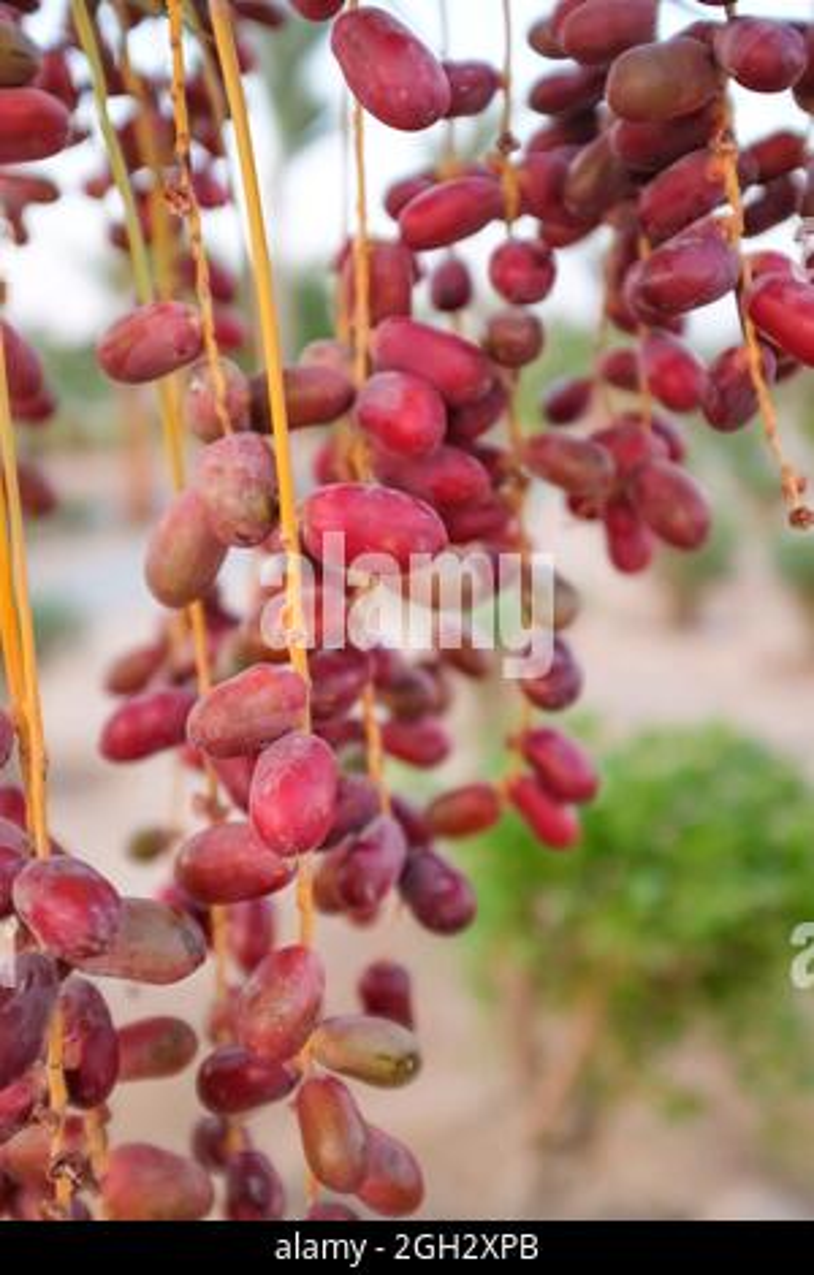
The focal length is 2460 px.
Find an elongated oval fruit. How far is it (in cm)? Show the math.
Position in the image: (370, 527)
Edge pixels: (302, 519), (446, 538)
Span in pixels = √((446 − 302)² + (538 − 519)²) = 145 px
True span ≈ 3.4 cm
Distance from the camera = focal length × true span ÷ span in pixels = 2460 × 3.4 ÷ 145 = 57.7 cm
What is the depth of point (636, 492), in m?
0.72
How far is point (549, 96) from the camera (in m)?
0.68
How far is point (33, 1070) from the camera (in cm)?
55.7
